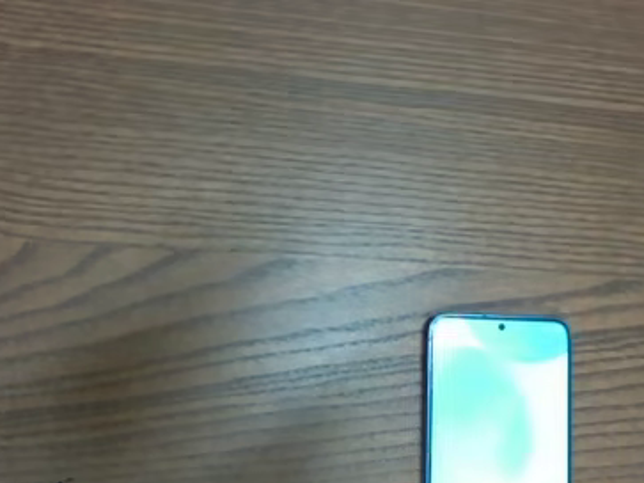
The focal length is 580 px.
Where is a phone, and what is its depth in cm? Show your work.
Location: (499, 356)
Endpoints: (424, 475), (570, 475)
Size in pixels = 570 - 424 = 146 px
Physical size ≈ 7.5 cm
Distance from the camera = focal length × physical size / size in pixels = 580 × 7.5 / 146 = 29.8 cm
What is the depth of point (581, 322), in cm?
30.3
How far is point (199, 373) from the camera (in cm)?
26.6
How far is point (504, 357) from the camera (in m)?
0.285
